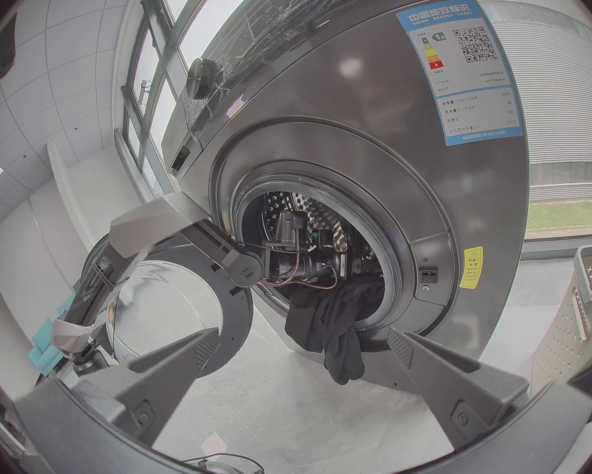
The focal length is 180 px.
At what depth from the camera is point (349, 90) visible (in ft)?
0.399

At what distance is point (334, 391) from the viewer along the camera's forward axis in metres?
0.461

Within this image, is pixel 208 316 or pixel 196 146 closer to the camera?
pixel 196 146

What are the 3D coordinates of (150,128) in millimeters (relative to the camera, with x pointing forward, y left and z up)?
(1814, 1952, 1458)

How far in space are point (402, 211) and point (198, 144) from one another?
322mm

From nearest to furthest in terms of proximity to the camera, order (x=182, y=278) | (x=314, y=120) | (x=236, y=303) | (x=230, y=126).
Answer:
(x=314, y=120), (x=230, y=126), (x=182, y=278), (x=236, y=303)

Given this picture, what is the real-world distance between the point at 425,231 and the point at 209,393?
956mm

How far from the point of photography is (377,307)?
0.278 metres

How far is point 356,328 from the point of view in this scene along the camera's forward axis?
31.3 centimetres

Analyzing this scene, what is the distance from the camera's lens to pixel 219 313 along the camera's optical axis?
0.410 metres

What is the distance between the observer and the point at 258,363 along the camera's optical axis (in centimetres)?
66.9

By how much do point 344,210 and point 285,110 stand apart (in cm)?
12.4

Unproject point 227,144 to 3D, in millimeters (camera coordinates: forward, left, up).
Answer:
(237, 99, 133)

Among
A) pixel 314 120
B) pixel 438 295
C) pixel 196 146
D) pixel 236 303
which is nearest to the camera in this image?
pixel 314 120

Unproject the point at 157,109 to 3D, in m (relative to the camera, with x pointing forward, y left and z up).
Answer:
(1.506, 1.600, 1.461)

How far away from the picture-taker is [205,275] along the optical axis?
1.276ft

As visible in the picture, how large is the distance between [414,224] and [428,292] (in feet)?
0.319

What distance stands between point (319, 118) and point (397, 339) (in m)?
0.185

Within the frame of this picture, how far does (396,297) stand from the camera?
0.726 ft

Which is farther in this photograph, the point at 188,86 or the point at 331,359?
the point at 331,359

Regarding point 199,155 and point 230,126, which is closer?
point 230,126

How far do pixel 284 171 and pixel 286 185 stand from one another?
0.059 ft

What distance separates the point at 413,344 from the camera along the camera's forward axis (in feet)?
0.232
